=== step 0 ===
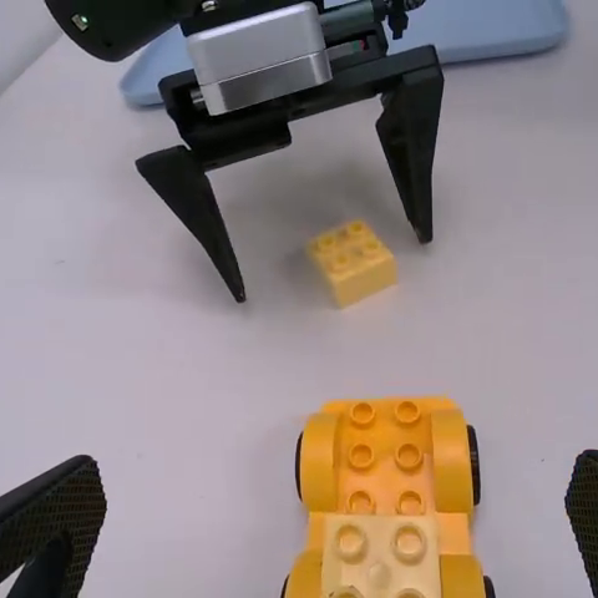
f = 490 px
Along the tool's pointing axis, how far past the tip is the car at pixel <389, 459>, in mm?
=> 56 mm
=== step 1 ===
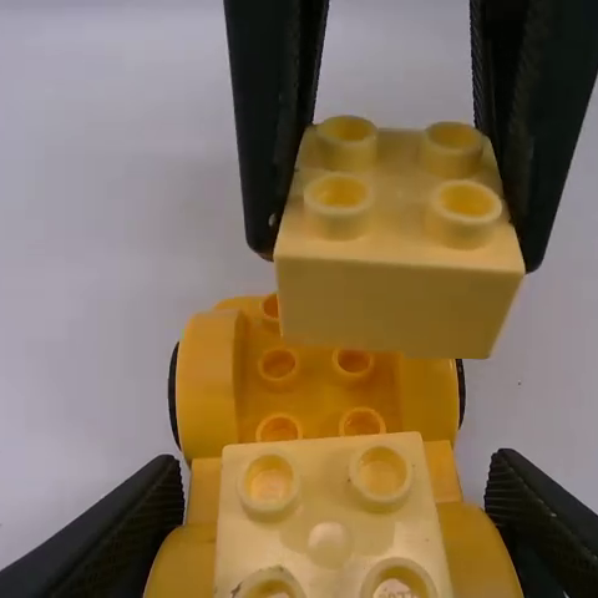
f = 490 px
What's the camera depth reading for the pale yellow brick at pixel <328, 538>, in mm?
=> 68 mm
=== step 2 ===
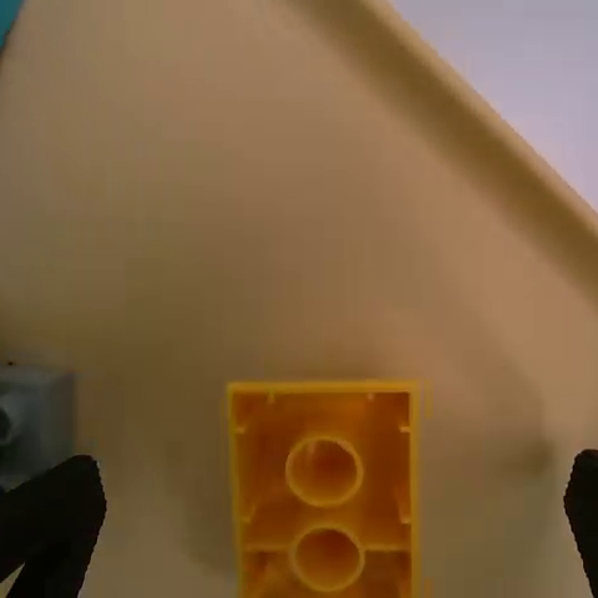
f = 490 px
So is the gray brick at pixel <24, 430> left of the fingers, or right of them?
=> left
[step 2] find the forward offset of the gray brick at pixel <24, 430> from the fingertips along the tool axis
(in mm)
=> 10 mm
